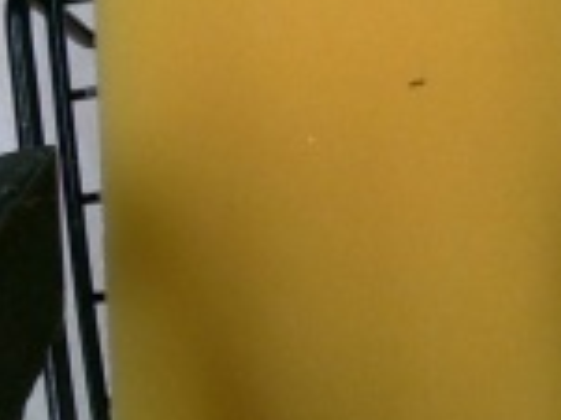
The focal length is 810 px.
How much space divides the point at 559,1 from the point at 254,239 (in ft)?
0.164

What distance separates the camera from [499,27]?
0.102 m

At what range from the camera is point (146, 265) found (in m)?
0.105

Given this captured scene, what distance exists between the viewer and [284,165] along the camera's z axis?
0.104 m

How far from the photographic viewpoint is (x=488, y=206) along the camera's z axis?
10.3 cm

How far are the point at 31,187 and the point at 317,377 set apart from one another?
0.142 ft

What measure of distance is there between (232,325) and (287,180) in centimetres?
2.0

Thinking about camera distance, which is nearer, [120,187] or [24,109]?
[120,187]

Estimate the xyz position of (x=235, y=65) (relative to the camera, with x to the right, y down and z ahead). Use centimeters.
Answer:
(-0.6, -1.9, 10.5)

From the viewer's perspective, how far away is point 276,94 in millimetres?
104

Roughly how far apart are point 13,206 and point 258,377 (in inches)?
1.57

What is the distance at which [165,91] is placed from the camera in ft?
0.347

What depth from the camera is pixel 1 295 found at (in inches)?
3.04

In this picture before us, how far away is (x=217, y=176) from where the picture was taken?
105 mm

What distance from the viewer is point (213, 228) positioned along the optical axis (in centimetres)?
10.5

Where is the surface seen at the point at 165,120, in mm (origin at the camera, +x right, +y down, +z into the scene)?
(-15, -12, 106)

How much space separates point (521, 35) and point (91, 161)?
0.335 ft

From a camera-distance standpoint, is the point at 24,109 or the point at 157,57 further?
the point at 24,109

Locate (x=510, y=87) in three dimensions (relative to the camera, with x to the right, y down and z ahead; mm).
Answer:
(29, -16, 102)

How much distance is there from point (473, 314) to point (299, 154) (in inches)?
1.17

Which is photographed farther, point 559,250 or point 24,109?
point 24,109
